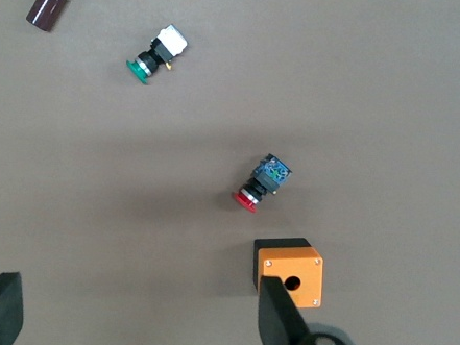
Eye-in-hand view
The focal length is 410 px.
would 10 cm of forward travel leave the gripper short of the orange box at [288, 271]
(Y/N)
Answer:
Y
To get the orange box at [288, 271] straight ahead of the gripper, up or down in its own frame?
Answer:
down
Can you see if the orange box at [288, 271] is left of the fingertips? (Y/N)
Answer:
N
